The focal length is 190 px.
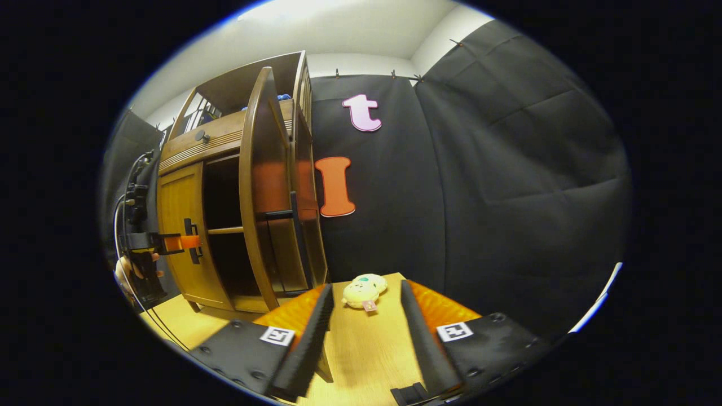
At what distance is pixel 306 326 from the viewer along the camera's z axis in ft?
0.247

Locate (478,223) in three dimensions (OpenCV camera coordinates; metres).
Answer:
(0.536, 0.085, 0.714)

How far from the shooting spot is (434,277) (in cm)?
91.7

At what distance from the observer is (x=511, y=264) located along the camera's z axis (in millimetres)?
520

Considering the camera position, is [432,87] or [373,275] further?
[432,87]

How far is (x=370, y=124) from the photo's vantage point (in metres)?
0.928

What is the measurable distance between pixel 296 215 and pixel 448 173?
36.16 inches

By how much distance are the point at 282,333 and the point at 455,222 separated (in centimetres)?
94.8

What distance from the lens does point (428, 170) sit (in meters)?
0.946

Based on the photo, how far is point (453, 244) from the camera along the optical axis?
859 millimetres

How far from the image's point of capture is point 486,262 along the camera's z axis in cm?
64.9

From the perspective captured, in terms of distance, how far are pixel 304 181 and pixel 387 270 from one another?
711mm

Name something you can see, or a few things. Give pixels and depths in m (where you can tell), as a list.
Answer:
- small plush toy [364, 290]: 0.600 m
- light wooden table [366, 349]

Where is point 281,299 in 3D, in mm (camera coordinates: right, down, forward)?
(-79, 101, 141)

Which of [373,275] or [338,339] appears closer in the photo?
[338,339]

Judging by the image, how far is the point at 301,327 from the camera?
0.074m

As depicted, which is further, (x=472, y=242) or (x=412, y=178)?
(x=412, y=178)

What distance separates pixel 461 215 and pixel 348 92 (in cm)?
105.6
